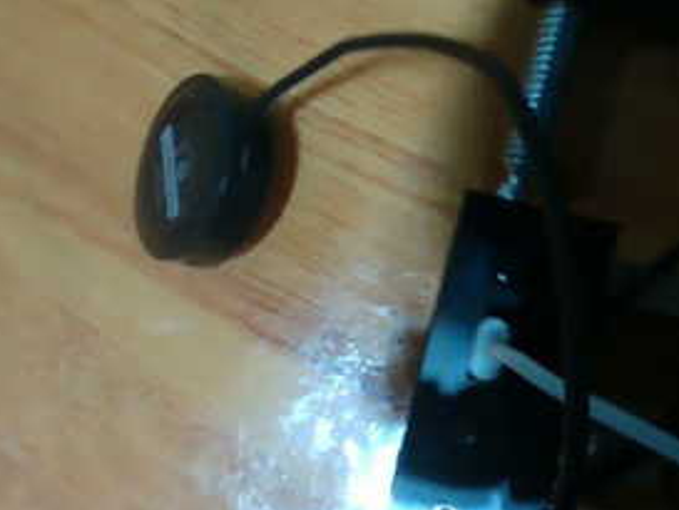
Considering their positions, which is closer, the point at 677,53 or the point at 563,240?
the point at 563,240

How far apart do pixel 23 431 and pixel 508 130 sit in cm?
19.6

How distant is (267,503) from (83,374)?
7.8cm

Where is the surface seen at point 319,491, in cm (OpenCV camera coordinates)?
(-0.7, 8.0, 37.6)

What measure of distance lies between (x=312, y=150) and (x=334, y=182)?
1.4 centimetres

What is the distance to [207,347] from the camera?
0.384 metres

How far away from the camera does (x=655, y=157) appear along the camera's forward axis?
0.367 meters

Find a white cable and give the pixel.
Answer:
[667,444]

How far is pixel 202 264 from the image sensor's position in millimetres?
372

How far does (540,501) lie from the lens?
0.286 m

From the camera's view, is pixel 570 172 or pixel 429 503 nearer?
pixel 429 503

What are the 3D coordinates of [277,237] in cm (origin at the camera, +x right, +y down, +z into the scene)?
(-2.1, -0.6, 38.3)

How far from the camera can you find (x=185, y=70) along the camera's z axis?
39.1 centimetres

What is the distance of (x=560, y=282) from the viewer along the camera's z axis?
0.899 feet

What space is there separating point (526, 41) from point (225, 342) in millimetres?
143

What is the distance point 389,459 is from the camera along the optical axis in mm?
373

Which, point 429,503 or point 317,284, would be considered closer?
point 429,503

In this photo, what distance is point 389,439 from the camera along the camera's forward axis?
0.373 meters
